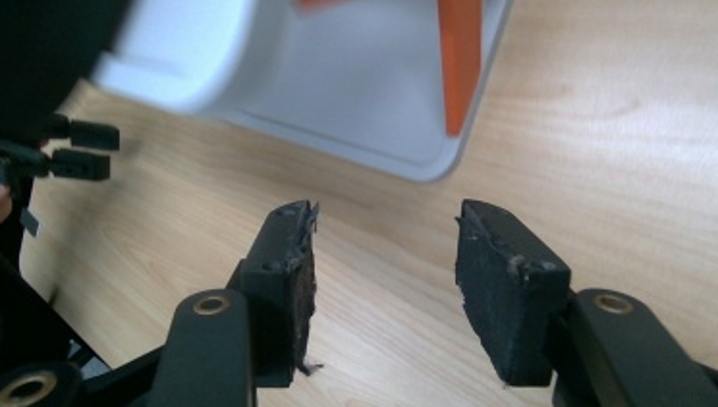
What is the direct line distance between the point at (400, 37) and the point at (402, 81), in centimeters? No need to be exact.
3 centimeters
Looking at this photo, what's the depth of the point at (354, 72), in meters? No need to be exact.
0.27 meters
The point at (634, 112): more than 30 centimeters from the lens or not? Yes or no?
No
